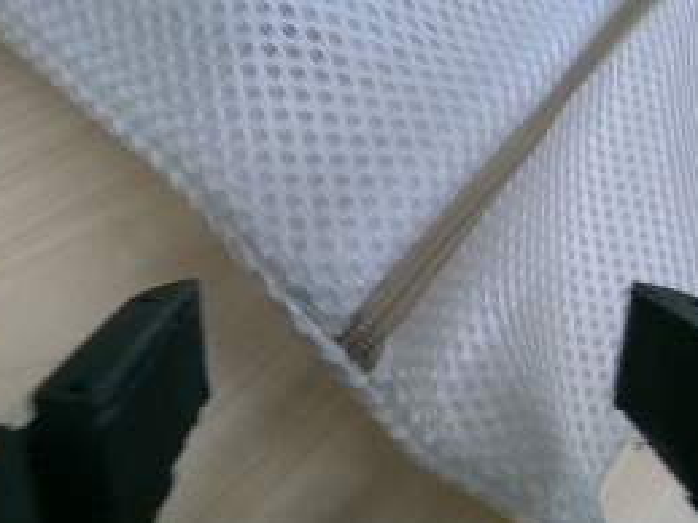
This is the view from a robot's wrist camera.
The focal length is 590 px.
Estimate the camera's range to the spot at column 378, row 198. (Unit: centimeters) roughly 11.3 cm
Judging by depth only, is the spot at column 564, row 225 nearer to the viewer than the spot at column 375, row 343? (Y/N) N
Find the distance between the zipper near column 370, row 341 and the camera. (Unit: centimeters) roughly 10.7 cm
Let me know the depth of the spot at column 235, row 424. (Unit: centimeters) roughly 12.4 cm
